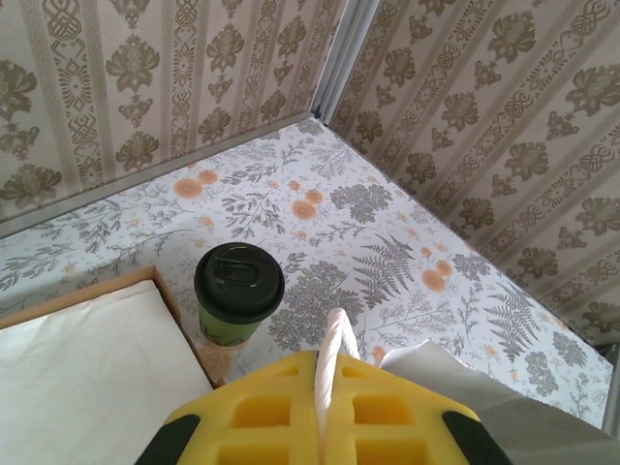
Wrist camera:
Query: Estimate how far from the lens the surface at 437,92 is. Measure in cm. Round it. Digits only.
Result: 67
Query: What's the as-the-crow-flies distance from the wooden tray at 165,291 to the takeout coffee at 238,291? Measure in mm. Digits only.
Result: 110
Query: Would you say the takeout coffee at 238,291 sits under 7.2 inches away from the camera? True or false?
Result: False
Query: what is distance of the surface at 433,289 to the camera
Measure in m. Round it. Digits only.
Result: 0.60
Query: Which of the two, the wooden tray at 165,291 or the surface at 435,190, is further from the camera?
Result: surface at 435,190
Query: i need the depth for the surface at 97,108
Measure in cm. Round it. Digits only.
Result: 46
